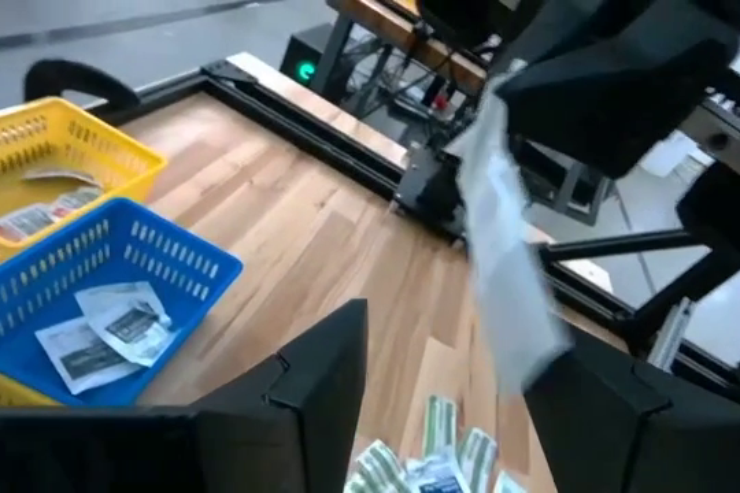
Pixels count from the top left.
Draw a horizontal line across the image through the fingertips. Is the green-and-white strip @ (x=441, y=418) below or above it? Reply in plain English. The green-and-white strip @ (x=441, y=418) appears below the fingertips in the image.
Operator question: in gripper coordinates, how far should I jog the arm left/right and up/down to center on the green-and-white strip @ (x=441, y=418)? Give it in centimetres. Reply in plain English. Move 2.5 cm to the right and 22.9 cm down.
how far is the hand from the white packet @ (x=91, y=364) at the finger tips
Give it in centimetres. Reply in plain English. Around 29.6 cm, I'd say.
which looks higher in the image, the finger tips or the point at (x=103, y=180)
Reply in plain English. The point at (x=103, y=180) is higher in the image.
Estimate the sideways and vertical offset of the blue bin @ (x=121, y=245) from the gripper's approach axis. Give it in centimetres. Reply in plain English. The sideways and vertical offset from the gripper's axis to the blue bin @ (x=121, y=245) is 24.2 cm to the left and 6.4 cm down.
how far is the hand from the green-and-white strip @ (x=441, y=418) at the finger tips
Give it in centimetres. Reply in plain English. Around 32.8 cm, I'd say.
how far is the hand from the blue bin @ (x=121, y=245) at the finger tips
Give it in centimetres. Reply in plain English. Around 34.9 cm, I'd say.
